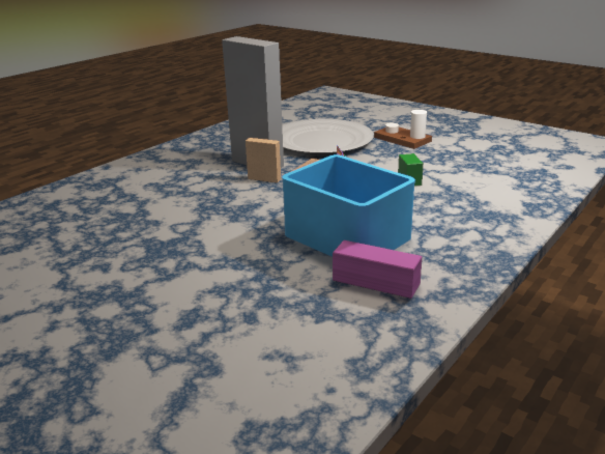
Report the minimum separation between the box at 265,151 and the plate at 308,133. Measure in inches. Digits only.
4.8
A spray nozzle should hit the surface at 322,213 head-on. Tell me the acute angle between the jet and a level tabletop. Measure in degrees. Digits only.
0
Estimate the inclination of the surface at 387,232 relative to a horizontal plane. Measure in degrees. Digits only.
90
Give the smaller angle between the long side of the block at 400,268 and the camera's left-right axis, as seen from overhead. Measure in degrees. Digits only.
26
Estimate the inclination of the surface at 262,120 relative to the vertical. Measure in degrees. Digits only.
0
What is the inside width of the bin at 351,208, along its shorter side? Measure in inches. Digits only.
4.8
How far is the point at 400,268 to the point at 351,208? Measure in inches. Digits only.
4.7
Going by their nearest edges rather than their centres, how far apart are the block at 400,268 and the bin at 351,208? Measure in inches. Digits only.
0.4
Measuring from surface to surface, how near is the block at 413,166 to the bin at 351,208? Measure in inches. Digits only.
6.2
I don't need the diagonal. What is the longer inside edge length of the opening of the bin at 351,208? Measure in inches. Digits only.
6.2
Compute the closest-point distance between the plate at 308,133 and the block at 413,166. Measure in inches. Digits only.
5.7
